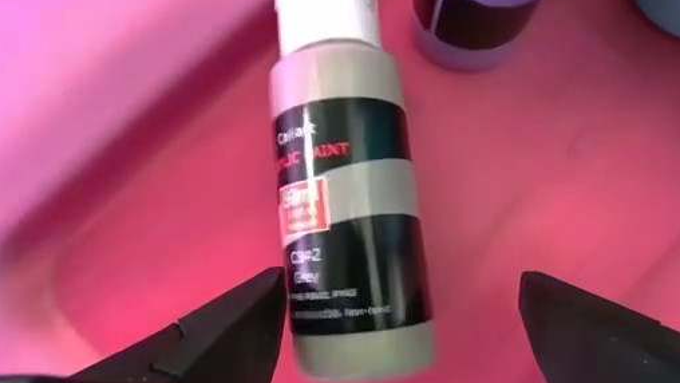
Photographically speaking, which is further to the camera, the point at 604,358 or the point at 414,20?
the point at 414,20

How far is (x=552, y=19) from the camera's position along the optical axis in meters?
0.130

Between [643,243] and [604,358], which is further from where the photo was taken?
[643,243]

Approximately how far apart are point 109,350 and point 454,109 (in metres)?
0.122

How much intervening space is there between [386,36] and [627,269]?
98 mm

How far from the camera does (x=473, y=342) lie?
116 millimetres

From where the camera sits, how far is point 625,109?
0.123 m

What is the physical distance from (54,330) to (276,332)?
0.070 m

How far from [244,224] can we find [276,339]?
4.1 cm

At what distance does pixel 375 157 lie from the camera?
9.7 cm

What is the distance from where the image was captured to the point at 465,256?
12.1 cm

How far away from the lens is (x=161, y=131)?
12.9 centimetres

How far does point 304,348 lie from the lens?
3.81 inches

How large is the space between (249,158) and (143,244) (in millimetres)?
40

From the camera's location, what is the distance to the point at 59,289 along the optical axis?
12.7 cm

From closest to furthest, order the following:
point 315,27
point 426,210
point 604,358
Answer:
point 604,358 < point 315,27 < point 426,210

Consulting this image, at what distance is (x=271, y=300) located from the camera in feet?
0.307

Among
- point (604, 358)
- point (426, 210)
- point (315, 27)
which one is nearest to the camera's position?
point (604, 358)

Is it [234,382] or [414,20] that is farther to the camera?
[414,20]

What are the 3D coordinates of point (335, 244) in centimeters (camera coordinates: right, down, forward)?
(-0.1, 1.2, 9.4)

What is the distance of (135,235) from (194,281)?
0.89 inches

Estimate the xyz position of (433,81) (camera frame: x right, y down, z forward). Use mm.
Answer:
(28, -33, 131)

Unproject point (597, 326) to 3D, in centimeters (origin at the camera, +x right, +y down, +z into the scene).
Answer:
(4.6, 2.4, 7.3)
